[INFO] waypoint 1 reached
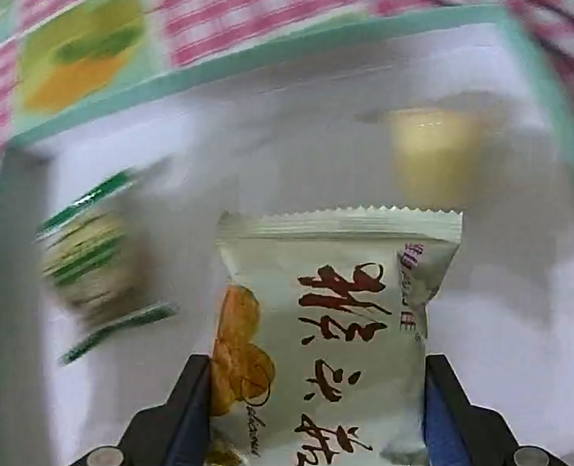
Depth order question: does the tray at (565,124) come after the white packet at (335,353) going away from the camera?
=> yes
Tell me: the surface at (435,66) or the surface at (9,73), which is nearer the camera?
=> The surface at (435,66), I think.
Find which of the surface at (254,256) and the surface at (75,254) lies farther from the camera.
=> It would be the surface at (75,254).
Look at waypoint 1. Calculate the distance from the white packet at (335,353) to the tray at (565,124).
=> 16.0 centimetres or so.
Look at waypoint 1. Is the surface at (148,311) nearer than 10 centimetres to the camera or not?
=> no
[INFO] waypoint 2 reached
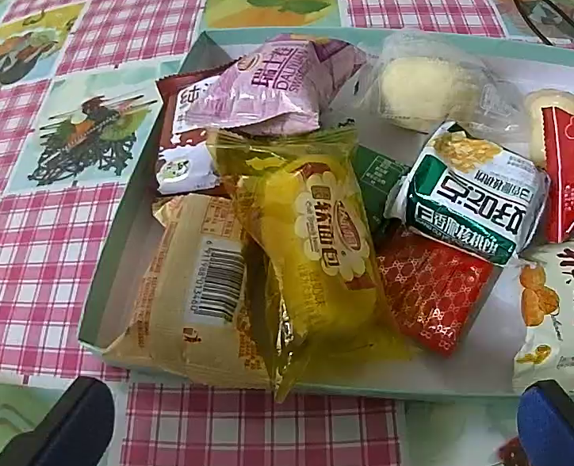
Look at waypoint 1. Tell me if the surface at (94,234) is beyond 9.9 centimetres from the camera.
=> yes
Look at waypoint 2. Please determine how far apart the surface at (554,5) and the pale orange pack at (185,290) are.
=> Around 36.8 centimetres.
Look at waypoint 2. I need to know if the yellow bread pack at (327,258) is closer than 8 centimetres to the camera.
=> no
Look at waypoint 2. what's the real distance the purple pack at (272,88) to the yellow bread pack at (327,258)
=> Around 8.8 centimetres, point to point.
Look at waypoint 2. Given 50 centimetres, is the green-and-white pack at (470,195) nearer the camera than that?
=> yes
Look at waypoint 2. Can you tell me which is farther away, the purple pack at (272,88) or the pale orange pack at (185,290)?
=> The purple pack is farther.
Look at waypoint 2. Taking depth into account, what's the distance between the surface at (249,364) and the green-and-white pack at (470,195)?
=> About 11.9 centimetres apart.
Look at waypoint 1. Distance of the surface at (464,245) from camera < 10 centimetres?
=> no
